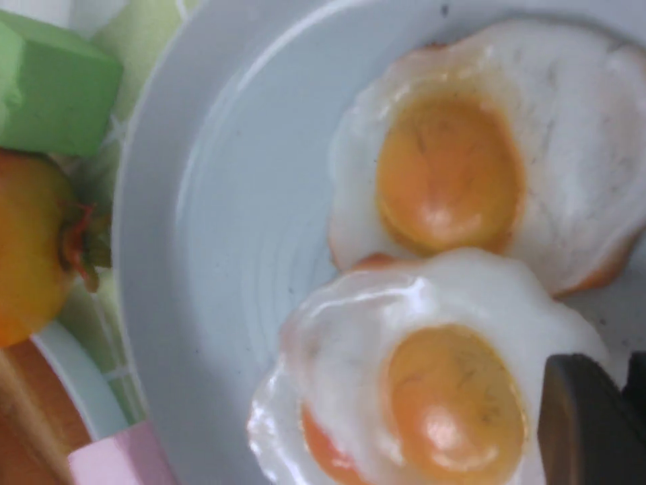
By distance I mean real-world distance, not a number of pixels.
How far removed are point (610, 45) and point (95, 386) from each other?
22.0cm

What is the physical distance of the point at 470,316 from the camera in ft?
0.431

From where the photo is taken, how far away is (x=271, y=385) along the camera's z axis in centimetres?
19.4

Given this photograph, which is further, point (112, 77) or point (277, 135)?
point (112, 77)

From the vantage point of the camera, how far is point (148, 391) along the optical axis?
209 mm

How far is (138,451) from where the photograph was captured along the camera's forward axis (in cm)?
20.3

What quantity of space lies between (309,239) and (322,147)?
28 millimetres

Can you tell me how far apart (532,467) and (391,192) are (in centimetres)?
7.1

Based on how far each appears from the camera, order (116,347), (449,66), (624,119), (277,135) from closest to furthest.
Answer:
1. (624,119)
2. (449,66)
3. (277,135)
4. (116,347)

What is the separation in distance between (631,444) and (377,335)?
0.075 m

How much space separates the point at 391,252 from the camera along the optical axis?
0.160 m

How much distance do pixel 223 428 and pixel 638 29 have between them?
0.170 m

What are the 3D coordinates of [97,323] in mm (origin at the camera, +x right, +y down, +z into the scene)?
(-92, 33, 258)

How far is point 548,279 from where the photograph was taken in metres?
0.136

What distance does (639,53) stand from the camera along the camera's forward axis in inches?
4.59

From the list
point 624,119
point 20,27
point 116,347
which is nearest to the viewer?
point 624,119

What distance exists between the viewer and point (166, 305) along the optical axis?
8.30 inches

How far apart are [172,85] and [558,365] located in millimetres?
136

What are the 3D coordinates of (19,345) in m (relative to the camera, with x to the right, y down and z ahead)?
(-0.128, 0.044, 0.268)

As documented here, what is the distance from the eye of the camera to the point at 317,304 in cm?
15.7

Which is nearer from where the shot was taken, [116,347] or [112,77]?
[112,77]

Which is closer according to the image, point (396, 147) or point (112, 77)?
point (396, 147)

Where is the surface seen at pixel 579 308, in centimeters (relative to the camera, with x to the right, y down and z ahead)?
(6.0, 1.5, 13.9)
